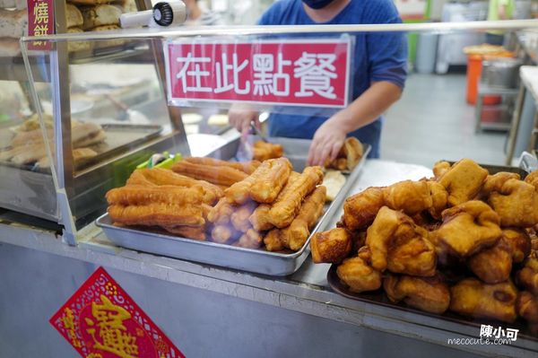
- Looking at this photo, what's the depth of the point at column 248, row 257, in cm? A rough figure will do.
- 101 cm.
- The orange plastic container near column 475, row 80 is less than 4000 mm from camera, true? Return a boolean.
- false
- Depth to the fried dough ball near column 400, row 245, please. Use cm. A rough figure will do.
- Roughly 89 cm.
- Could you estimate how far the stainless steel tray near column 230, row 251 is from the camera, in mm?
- The stainless steel tray near column 230, row 251 sits about 1019 mm away.
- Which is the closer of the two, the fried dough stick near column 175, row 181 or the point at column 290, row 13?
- Closer: the fried dough stick near column 175, row 181
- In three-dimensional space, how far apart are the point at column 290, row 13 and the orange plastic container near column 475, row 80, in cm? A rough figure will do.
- About 344 cm.
